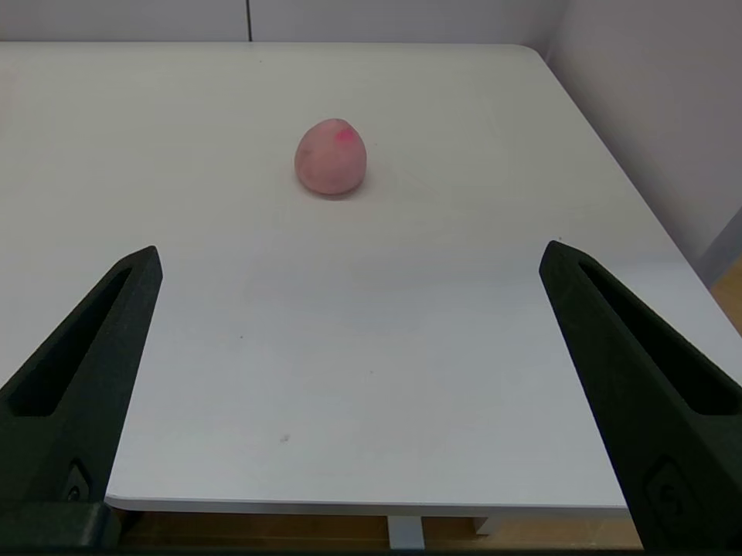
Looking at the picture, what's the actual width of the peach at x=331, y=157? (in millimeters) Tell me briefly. 58 millimeters
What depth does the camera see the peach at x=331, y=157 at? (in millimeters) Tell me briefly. The camera is 390 millimeters from the peach at x=331, y=157.
